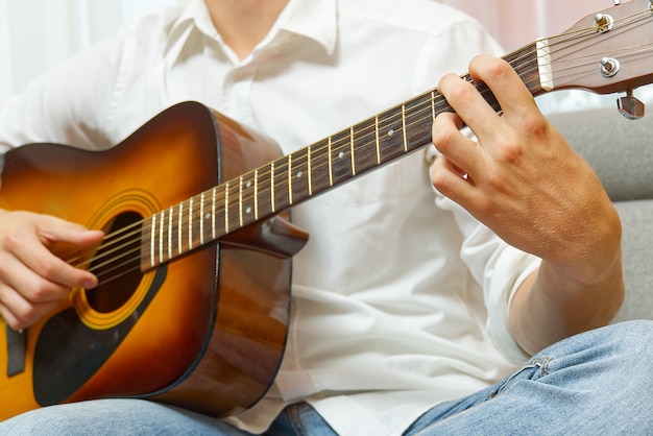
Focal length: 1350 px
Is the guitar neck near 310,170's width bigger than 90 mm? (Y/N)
N
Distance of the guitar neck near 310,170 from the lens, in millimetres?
Depth: 1312 mm.
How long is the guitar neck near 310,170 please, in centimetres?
It's about 41.7 cm long.
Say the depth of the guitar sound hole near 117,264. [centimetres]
Roughly 145.4 cm from the viewpoint.
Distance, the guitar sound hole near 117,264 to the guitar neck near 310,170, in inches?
10.7 in or so.
